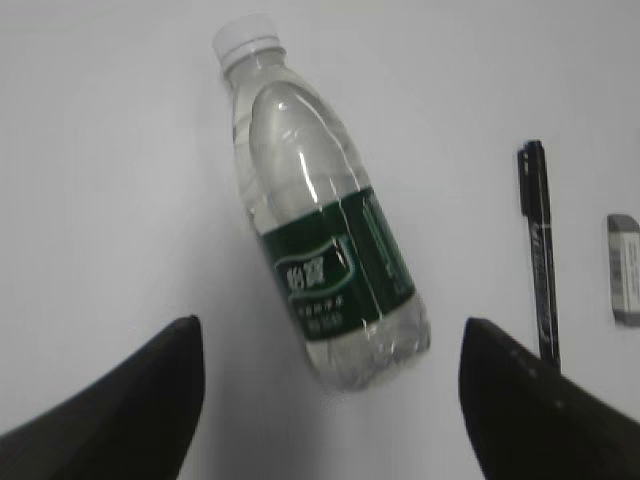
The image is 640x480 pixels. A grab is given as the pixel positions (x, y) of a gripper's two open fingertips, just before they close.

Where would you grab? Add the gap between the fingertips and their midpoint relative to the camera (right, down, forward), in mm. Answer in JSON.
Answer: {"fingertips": [[228, 223], [374, 159]], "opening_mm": 79, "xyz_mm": [-8, -16, 241]}

